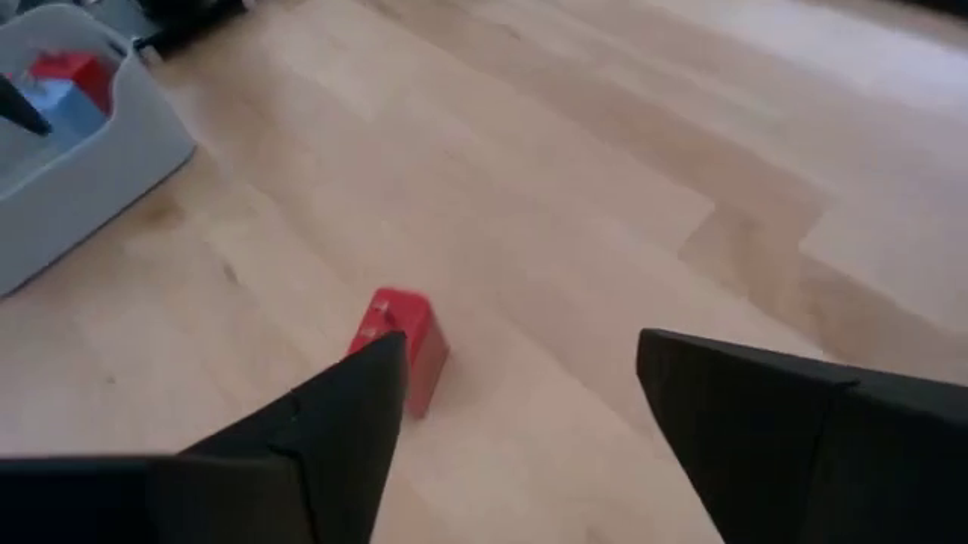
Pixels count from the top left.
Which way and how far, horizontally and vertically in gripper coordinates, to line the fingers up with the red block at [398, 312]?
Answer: left: 1.9 inches; down: 1.6 inches
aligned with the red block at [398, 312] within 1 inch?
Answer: nope
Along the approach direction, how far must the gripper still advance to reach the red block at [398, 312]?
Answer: 4.2 inches
